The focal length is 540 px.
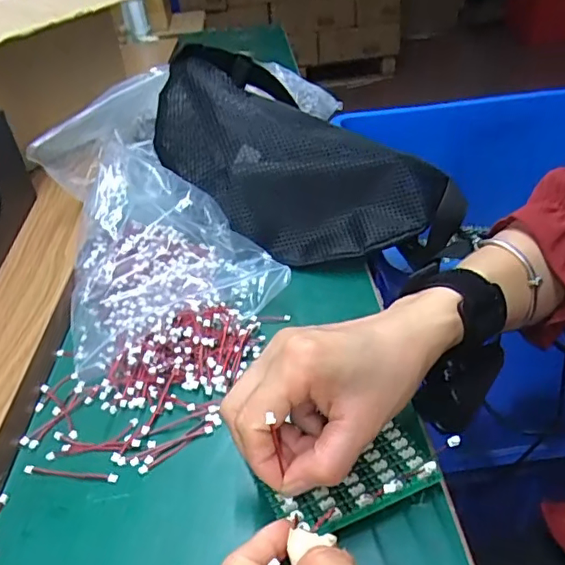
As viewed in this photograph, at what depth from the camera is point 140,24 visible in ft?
3.83

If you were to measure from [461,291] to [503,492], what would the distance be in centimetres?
56.9

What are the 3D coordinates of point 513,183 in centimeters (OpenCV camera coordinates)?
(46.5, -19.6, 107.7)

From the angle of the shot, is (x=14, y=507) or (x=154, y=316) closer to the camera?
(x=14, y=507)

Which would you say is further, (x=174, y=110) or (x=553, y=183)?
(x=174, y=110)

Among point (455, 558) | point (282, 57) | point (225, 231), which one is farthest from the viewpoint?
point (282, 57)

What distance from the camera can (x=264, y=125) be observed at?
480mm

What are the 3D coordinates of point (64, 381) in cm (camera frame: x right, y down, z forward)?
(-15.1, 7.0, 37.5)

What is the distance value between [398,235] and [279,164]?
0.12m

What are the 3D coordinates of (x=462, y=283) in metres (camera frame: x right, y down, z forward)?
(0.102, 0.001, 0.301)

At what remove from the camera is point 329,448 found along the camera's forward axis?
252mm

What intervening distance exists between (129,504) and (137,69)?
3.699 ft

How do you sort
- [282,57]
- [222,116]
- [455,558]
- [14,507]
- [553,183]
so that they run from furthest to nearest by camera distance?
1. [282,57]
2. [222,116]
3. [553,183]
4. [14,507]
5. [455,558]

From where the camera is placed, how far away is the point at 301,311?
0.42 metres

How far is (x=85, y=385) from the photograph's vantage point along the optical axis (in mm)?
366

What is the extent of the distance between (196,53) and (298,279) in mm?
241

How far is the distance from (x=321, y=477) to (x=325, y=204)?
267 millimetres

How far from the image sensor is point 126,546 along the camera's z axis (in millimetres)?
273

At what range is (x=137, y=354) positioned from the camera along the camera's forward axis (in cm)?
36.5

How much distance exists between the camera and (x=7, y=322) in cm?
39.8

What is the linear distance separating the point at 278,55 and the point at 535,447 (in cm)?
87.2

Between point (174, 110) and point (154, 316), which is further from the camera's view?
point (174, 110)

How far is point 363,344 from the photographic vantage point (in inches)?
10.21
